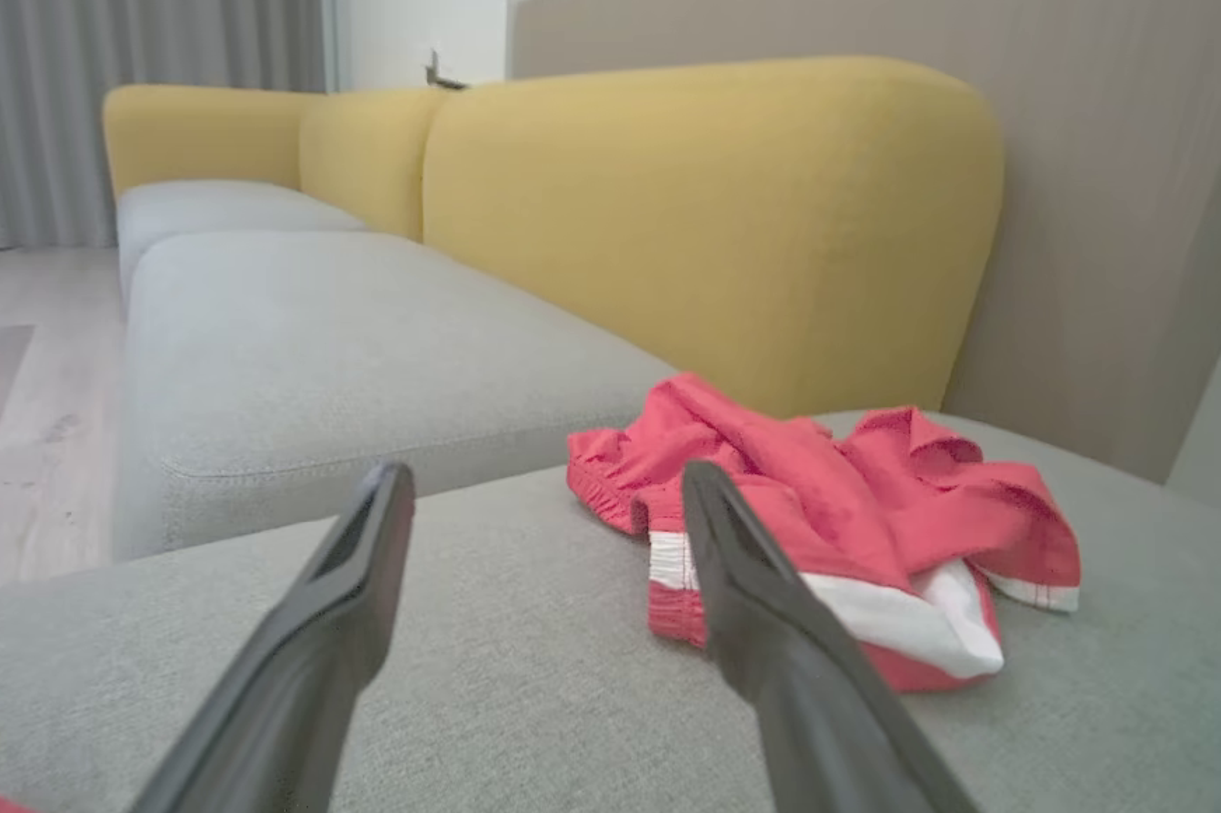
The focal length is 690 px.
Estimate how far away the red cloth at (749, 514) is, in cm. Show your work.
Physical span ≈ 24.8 cm
Edges: (568, 475), (1077, 586)
Span in pixels = √((1077 - 568)² + (586 - 475)²) = 521 px
Distance from the camera = focal length · physical span / span in pixels = 690 · 24.8 / 521 = 32.8 cm
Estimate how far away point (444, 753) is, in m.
0.220
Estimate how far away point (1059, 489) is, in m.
0.451
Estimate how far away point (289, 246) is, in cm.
119.9
